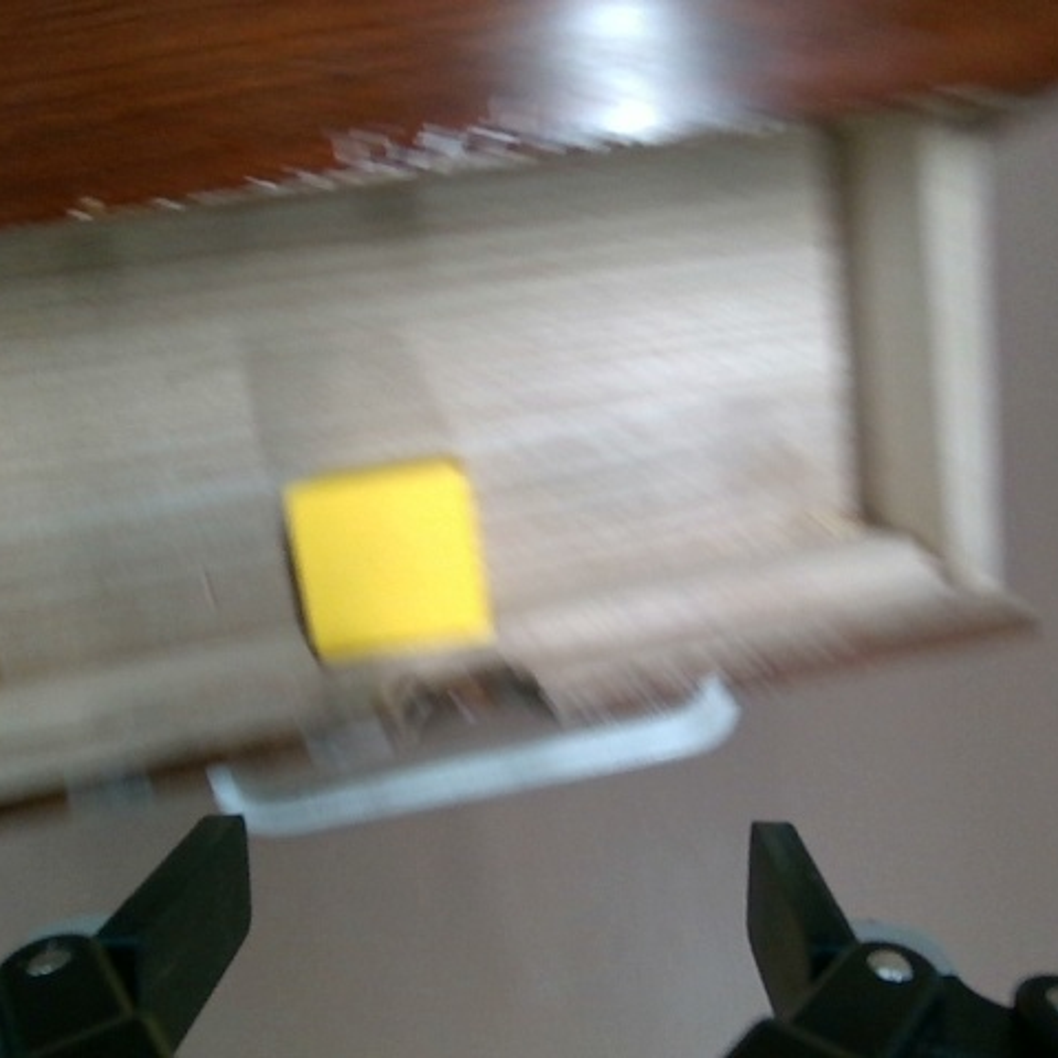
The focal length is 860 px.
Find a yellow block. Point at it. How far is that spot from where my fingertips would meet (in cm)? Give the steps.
Where the fingertips would meet: pixel (507, 843), depth: about 16.4 cm
Yellow block: pixel (389, 567), depth: about 25.0 cm
Forward = object depth - fingertip depth = 25.0 - 16.4 = 8.6 cm
Right of the fingertips: about -4.0 cm
Down from the fingertips: about -4.9 cm
Straight-line distance = sqrt(forward^2 + right^2 + down^2) = sqrt(8.6^2 + (-4.0)^2 + (-4.9)^2) = 10.7 cm
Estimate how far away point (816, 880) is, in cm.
12.6
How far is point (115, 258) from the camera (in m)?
0.26
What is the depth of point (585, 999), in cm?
45.2
